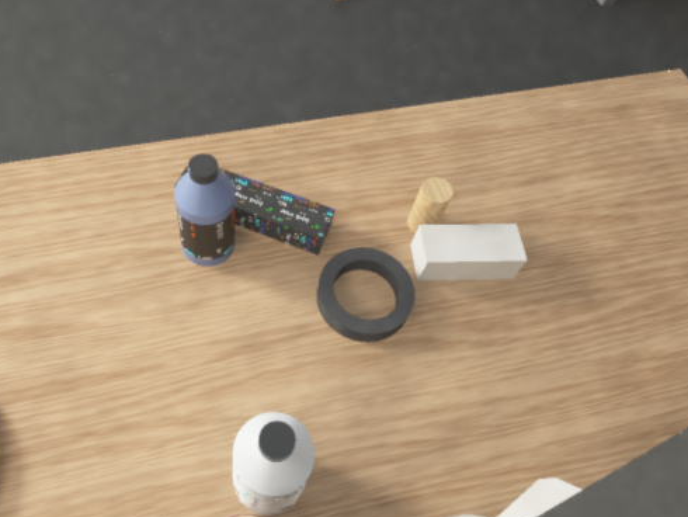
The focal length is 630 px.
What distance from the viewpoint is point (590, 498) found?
1.094 feet

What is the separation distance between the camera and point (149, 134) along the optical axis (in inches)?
65.24

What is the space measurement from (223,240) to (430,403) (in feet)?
0.938

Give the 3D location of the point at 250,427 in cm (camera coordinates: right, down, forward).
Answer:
(-8.0, 14.4, 53.2)

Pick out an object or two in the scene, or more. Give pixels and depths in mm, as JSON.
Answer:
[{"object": "box", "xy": [280, 214], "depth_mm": 736}, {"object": "cylinder", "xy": [430, 203], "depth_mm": 740}, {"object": "bottle", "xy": [205, 212], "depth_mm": 639}]

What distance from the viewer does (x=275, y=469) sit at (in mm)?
507

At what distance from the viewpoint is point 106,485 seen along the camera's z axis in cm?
59.2

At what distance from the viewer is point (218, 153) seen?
32.12 inches

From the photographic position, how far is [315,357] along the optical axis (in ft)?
2.273

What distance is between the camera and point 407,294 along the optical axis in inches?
28.48

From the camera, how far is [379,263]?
739 millimetres

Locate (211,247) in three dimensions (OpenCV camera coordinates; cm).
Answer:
(-15.0, -1.2, 69.5)
